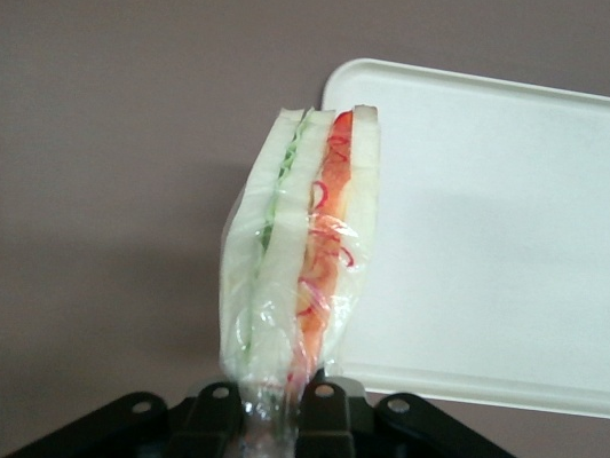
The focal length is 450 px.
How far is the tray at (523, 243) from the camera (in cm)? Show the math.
Actual size ≈ 26.9 cm
Opposite edges: (486, 403), (522, 84)
Apparent size = √((522 − 486)² + (403 − 84)²) = 321 px
Distance from the camera = focal length × actual size / apparent size = 450 × 26.9 / 321 = 37.7 cm
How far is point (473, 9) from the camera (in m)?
0.365
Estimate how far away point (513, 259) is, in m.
0.372
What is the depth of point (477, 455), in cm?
9.2
